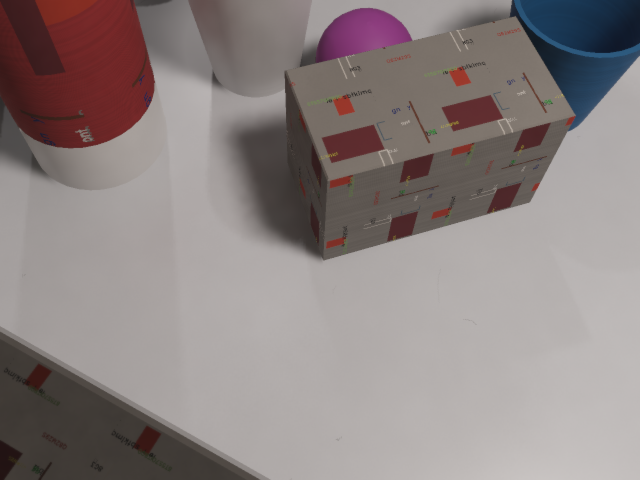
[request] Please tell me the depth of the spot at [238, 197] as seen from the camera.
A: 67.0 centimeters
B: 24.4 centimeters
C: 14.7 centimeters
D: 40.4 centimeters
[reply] D
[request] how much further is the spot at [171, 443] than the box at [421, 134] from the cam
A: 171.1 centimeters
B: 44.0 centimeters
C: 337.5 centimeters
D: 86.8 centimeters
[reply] D
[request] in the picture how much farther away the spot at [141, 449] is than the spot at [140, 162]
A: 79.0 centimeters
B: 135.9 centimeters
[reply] A
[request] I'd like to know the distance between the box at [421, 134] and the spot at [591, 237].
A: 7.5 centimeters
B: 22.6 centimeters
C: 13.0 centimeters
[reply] C
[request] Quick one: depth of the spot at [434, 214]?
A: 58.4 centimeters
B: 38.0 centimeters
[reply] B
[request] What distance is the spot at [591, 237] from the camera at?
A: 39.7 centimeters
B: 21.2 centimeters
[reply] A
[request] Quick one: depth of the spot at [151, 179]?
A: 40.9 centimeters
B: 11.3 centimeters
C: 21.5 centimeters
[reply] A
